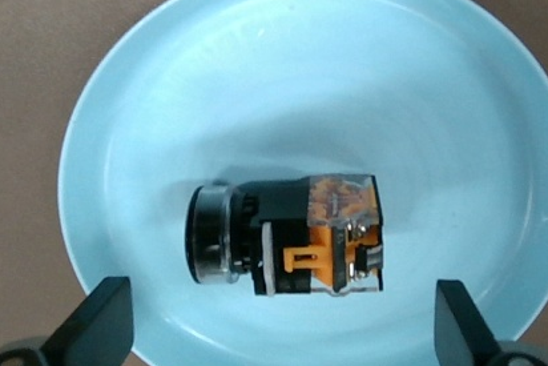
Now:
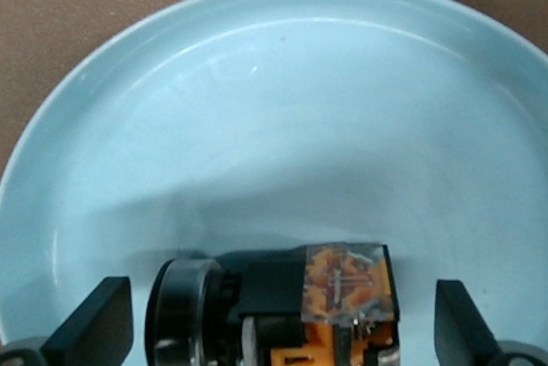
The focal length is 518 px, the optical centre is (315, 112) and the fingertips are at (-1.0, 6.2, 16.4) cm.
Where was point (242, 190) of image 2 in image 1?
[258, 130]
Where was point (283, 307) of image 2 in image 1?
[293, 215]
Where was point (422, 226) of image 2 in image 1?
[403, 159]
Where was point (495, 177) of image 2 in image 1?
[462, 121]
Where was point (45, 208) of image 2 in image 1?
[101, 145]
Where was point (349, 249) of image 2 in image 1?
[344, 178]
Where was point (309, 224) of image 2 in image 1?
[312, 158]
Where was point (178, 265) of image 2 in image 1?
[208, 190]
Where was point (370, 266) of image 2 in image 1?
[361, 190]
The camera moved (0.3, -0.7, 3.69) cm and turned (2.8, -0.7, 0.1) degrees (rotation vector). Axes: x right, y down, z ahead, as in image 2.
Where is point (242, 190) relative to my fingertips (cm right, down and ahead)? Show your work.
Match in image 1: (258, 130)
Lens distortion: small
Corrected for the turn = (258, 130) rotated by (-2.8, 0.7, -0.1) degrees = (264, 155)
Shift in y = 155 - 190 = -35 px
Pixels from centre = 155 - 112 = 43 px
Depth = (focal length * move down - pixels from centre * move ahead) / shift = (518 * (-0.7) - 43 * 3.69) / (-35) = (-362.6 - 158.67) / (-35) = -521.27 / (-35) = 14.9 cm
Right of the camera = (x - centre x) * depth / focal length = (242 - 315) * 14.9 / 518 = -2.1 cm
Down from the camera = (y - centre y) * depth / focal length = (190 - 112) * 14.9 / 518 = 2.2 cm
Offset = (right, down, depth) - fingertips = (-2.1, 2.2, 14.9) - (-1.0, 6.2, 16.4) = (-1.1, -4.0, -1.5) cm
Between the fingers? no
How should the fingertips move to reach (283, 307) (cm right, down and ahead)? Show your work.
Match in image 1: (293, 215)
Lens distortion: small
Corrected for the turn = (293, 215) rotated by (-2.8, 0.7, -0.1) degrees = (299, 242)
Shift in y = 242 - 307 = -65 px
Pixels from centre = 242 - 112 = 130 px
Depth = (focal length * move down - pixels from centre * move ahead) / shift = (518 * (-0.7) - 130 * 3.69) / (-65) = (-362.6 - 479.7) / (-65) = -842.3 / (-65) = 13.0 cm
Right of the camera = (x - centre x) * depth / focal length = (283 - 315) * 13.0 / 518 = -0.8 cm
Down from the camera = (y - centre y) * depth / focal length = (307 - 112) * 13.0 / 518 = 4.9 cm
Offset = (right, down, depth) - fingertips = (-0.8, 4.9, 13.0) - (-1.0, 6.2, 16.4) = (0.2, -1.3, -3.4) cm
Between the fingers? maybe
